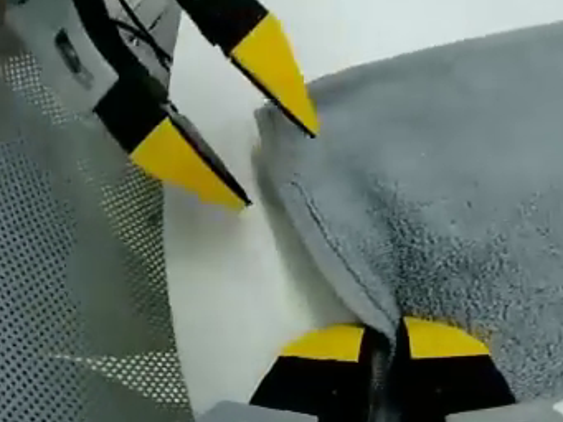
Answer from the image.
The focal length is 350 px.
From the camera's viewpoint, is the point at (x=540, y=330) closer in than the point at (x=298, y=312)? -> Yes.
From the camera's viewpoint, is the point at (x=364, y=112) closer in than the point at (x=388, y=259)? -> No.
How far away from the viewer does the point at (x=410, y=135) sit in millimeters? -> 146 mm.
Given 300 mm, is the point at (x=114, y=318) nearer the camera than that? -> Yes.
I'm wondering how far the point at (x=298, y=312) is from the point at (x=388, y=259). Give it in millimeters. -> 45 mm.
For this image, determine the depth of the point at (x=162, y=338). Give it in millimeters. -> 153 mm.
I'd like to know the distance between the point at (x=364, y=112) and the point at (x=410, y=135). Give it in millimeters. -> 26 mm.
